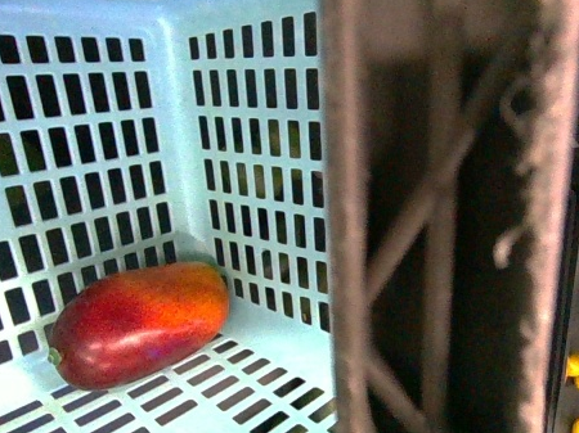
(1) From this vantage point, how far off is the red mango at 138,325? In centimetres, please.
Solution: It's 28.1 cm away.
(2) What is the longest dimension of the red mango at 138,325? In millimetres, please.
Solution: Roughly 105 mm at its longest.
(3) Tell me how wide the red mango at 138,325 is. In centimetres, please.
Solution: About 6.0 cm across.
